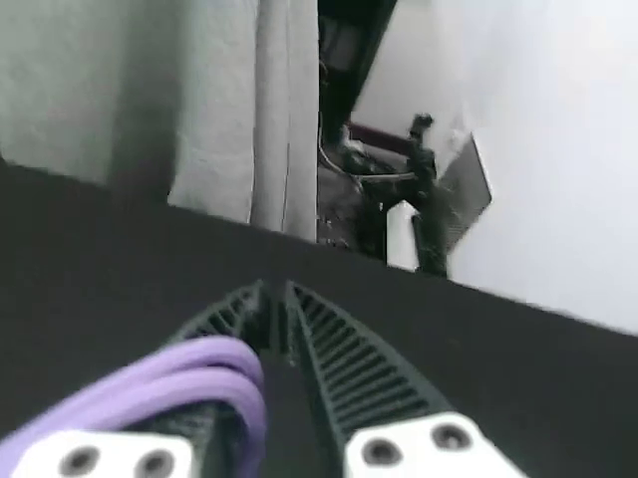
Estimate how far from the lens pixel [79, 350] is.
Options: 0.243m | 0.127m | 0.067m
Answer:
0.243m
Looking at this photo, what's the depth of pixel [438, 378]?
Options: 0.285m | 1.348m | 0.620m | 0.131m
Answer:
0.285m
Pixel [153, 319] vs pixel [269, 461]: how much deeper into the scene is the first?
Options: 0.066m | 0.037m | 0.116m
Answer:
0.037m
